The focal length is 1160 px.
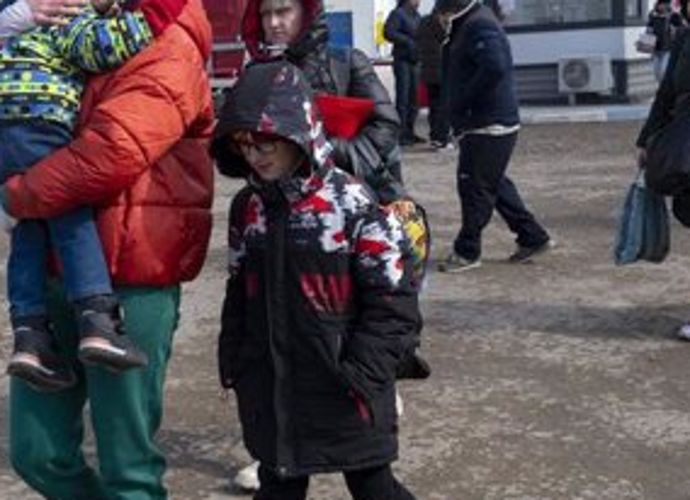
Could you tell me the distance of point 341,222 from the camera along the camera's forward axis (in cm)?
279

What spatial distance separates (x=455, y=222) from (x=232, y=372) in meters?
6.60

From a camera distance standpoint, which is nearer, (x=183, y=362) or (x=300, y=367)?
(x=300, y=367)

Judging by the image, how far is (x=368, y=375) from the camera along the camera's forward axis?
2.80 meters

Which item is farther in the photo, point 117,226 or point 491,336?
point 491,336

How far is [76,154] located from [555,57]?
51.9 feet

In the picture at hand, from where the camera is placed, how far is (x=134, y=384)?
9.46 ft

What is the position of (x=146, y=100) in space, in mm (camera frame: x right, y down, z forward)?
(-467, -354, 2717)

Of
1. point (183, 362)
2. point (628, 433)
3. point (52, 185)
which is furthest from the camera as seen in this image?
point (183, 362)

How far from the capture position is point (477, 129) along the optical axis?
7.16 meters

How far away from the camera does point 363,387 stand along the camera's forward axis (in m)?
2.80

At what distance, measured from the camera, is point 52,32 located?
2.77 metres

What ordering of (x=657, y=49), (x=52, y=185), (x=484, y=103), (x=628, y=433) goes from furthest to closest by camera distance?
(x=657, y=49)
(x=484, y=103)
(x=628, y=433)
(x=52, y=185)

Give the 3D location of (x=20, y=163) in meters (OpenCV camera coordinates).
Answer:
(-0.79, -0.21, 2.76)

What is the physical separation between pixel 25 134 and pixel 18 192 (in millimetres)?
158

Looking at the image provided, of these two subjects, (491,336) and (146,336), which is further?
(491,336)

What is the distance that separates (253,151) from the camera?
9.25ft

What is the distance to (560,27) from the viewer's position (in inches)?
699

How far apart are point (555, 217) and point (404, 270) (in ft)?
21.8

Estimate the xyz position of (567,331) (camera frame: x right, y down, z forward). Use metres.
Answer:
(1.10, 0.40, 6.07)

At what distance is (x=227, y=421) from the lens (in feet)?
15.8

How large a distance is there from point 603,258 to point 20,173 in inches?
217

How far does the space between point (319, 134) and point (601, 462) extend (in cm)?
204
